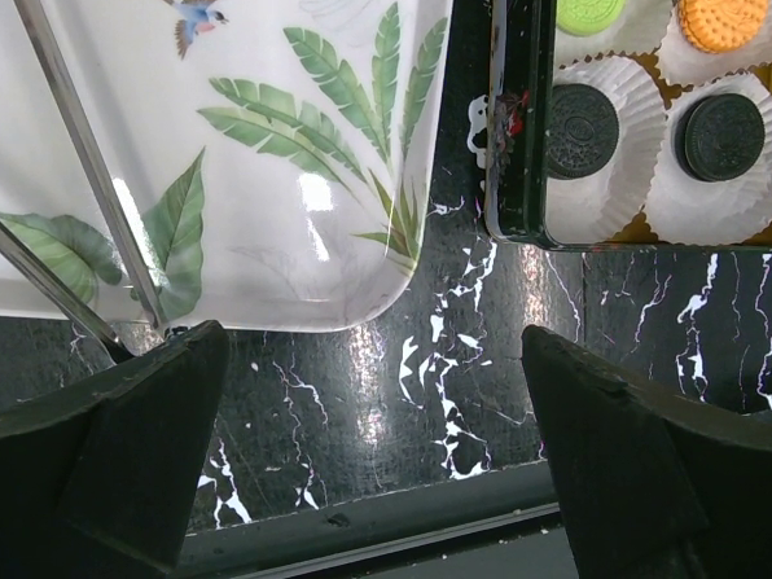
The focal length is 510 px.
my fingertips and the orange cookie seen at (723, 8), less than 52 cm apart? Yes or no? yes
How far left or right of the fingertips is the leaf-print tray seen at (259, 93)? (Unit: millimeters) left by 54 mm
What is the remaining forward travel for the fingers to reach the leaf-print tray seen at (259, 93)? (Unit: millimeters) 122 mm
